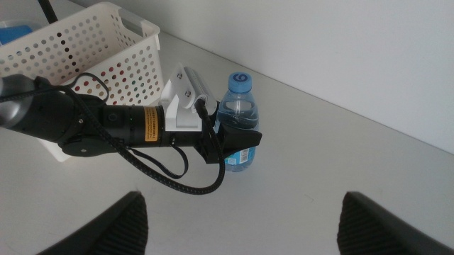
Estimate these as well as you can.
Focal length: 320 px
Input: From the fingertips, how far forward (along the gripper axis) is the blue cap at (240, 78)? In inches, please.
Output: Roughly 13in
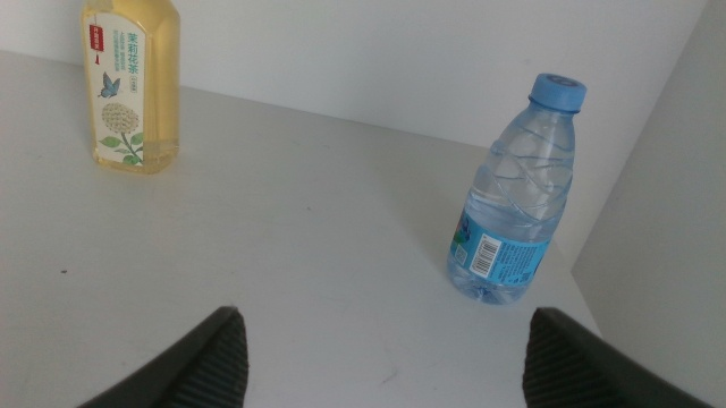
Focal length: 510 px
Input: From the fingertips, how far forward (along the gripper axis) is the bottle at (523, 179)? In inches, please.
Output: Roughly 9in
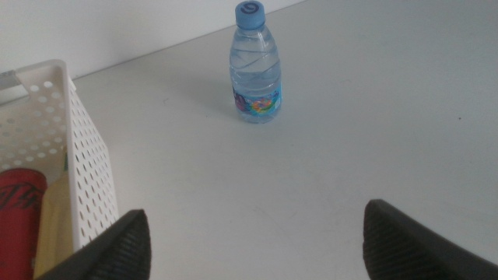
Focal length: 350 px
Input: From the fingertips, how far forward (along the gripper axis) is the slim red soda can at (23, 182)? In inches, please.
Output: Roughly 10in
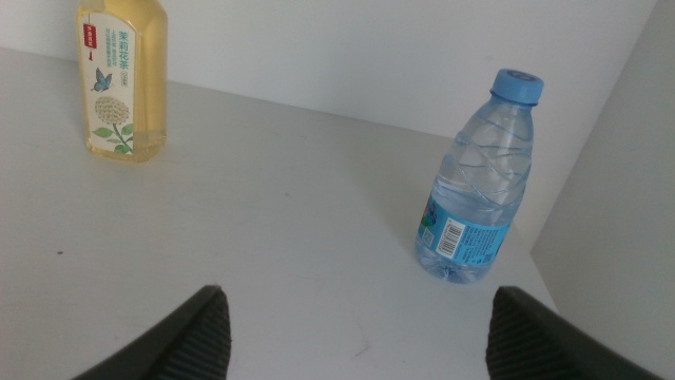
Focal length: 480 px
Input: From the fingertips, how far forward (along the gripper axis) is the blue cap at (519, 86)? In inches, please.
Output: Roughly 9in
